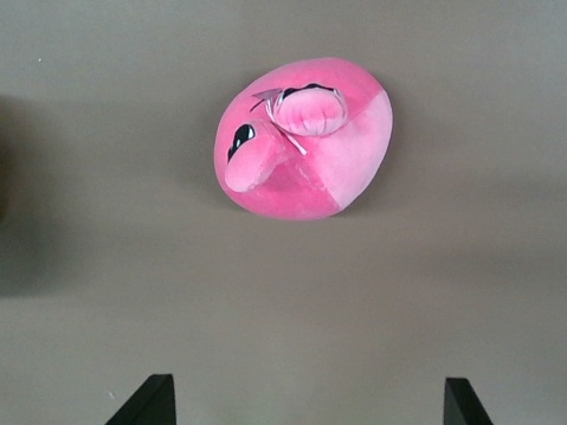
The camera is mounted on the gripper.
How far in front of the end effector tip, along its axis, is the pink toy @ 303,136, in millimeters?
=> 229 millimeters forward.
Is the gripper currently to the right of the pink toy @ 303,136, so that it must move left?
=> yes
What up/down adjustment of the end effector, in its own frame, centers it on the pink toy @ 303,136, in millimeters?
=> 104 millimeters up.
